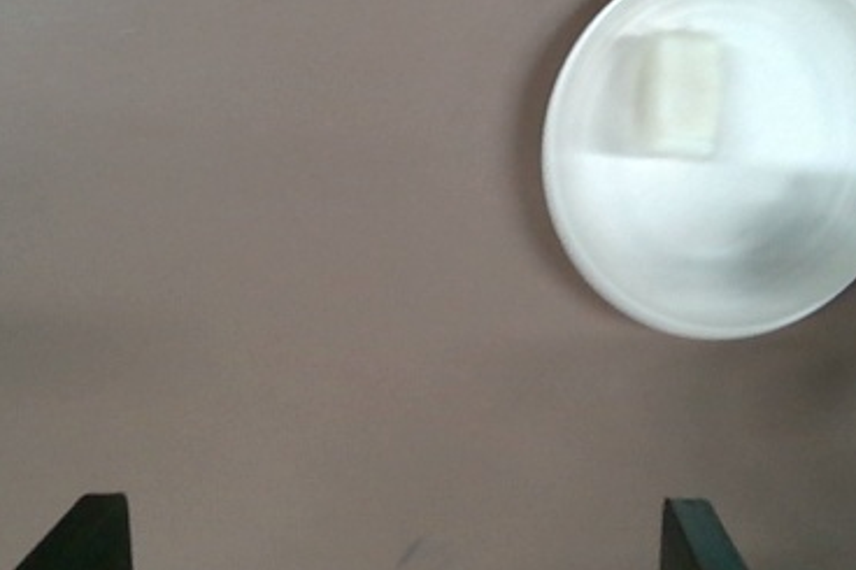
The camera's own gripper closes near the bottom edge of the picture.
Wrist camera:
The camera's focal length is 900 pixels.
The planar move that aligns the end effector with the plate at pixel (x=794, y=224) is 20 centimeters to the right and 2 centimeters up.
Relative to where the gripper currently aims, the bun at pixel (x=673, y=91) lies 12 centimeters to the right and 10 centimeters up.
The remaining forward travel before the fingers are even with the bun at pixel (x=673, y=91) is 29 centimeters.
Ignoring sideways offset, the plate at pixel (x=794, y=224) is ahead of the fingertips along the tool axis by 34 centimeters.
